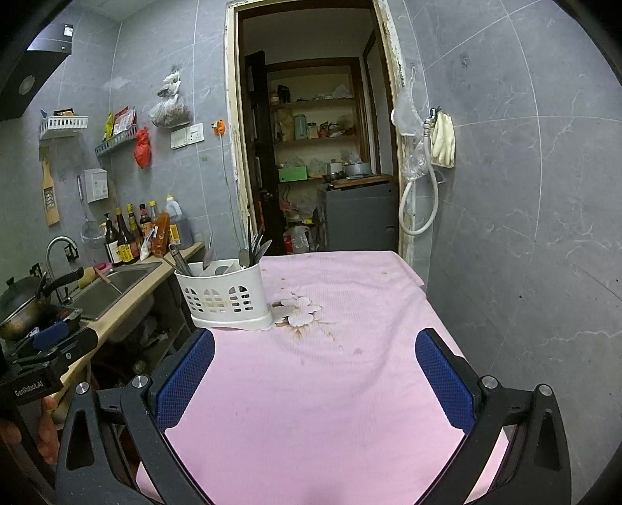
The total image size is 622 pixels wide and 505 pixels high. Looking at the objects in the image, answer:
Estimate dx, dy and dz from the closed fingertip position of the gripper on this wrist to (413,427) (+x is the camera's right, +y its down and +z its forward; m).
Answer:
(0.122, 0.167, 0.095)

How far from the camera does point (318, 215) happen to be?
172.8 cm

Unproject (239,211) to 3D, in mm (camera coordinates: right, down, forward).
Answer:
(-320, -219, 990)

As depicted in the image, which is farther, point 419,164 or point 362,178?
point 362,178

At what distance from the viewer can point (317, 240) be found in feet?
6.630

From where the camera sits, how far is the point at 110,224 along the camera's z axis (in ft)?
2.657

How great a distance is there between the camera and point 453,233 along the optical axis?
0.798m

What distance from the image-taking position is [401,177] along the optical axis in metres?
0.951

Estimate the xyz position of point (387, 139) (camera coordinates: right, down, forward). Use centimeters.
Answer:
(54.3, -90.3, 153.0)

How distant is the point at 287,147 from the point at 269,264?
1772 mm

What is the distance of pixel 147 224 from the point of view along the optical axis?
941mm

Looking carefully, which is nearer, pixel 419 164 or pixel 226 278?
pixel 226 278

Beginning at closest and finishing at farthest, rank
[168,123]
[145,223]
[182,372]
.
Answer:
[182,372] < [168,123] < [145,223]

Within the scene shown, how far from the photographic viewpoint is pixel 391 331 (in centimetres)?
40.2

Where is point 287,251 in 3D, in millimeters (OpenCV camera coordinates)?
(-206, -85, 1932)

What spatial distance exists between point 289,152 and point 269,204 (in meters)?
0.713

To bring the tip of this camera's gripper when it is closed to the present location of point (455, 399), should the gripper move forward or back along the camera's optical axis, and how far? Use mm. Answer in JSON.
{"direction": "back", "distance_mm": 65}

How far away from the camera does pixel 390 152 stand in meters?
1.515

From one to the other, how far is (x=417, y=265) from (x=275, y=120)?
69.79 inches

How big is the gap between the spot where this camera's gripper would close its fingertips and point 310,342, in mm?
292

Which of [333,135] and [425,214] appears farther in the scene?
[333,135]

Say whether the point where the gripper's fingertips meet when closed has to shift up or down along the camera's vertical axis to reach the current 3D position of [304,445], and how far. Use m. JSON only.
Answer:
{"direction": "down", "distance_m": 0.181}

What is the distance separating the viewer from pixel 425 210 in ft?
3.131

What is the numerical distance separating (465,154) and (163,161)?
1.237 metres

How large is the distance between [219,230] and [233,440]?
93.2 centimetres

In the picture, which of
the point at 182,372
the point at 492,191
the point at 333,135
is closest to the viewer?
the point at 182,372

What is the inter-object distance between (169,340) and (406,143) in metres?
1.367
